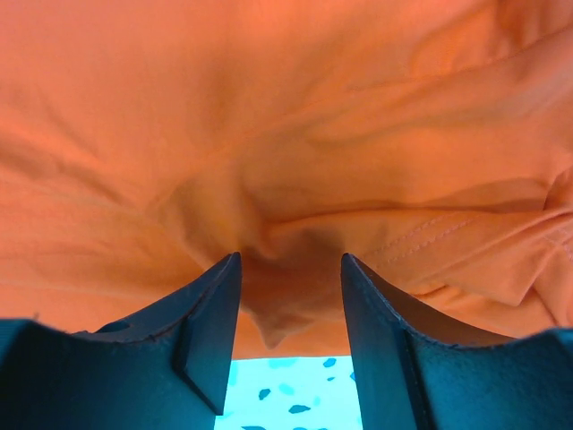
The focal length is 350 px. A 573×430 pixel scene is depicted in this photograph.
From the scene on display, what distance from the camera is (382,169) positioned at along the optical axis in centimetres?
15.0

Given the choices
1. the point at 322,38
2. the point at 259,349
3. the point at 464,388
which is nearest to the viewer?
the point at 464,388

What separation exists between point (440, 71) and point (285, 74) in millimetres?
61

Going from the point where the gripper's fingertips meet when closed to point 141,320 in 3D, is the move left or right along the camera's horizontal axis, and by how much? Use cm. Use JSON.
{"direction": "left", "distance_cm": 3.3}

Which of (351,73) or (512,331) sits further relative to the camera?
(512,331)

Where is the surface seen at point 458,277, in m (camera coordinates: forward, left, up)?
(0.160, -0.075, -0.026)

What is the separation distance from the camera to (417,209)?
0.157 m

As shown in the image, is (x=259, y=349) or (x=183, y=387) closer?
(x=183, y=387)

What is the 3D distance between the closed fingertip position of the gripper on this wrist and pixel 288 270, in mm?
17

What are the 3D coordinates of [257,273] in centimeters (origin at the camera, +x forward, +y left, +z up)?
(16.6, 1.7, -2.5)

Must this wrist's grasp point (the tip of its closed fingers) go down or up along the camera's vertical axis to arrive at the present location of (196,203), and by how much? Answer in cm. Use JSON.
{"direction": "up", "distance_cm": 2.5}

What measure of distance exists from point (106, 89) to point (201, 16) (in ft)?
0.157

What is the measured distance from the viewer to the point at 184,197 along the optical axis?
0.151 metres

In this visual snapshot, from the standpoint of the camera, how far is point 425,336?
0.212ft

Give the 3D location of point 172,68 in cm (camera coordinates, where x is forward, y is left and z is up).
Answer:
(13.8, 4.8, 6.0)

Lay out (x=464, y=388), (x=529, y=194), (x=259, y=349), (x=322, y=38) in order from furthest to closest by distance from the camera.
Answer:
(x=259, y=349) → (x=529, y=194) → (x=322, y=38) → (x=464, y=388)

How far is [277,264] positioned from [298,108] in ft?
0.229

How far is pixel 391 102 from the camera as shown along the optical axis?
13.7cm

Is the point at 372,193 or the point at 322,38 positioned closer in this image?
the point at 322,38

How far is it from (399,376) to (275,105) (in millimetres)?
109

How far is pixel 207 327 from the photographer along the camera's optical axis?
0.298 ft

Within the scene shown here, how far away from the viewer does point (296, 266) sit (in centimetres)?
16.5

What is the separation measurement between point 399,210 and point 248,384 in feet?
0.434

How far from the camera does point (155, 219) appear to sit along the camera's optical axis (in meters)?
0.155

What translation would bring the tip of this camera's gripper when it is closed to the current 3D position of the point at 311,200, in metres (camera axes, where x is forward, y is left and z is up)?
(0.005, -0.009, 0.027)

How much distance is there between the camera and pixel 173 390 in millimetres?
66

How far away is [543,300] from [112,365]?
18.3 cm
